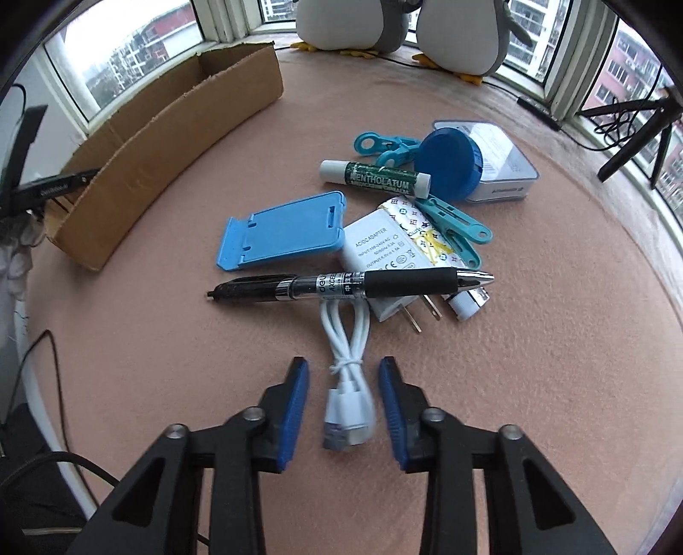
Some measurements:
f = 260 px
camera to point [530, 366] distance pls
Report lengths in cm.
12.1
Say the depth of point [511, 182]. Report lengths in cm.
13.7
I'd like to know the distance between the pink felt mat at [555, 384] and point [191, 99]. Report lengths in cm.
32.0
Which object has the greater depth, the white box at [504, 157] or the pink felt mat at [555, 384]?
white box
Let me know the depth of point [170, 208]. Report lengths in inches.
6.7
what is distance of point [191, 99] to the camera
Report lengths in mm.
133
